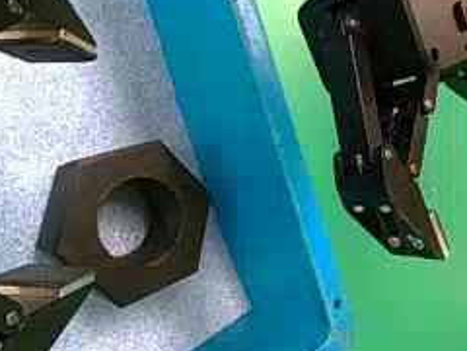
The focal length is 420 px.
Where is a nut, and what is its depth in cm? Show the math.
Location: (72, 209)
Opposite edges: (50, 256), (202, 184)
Size in the image = √((202 - 50)² + (256 - 184)²) = 168 px
Actual size ≈ 10.2 cm
Distance from the camera = focal length × actual size / size in the image = 420 × 10.2 / 168 = 25.5 cm
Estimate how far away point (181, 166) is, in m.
0.285
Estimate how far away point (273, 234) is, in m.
0.287
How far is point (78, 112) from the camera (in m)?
0.269
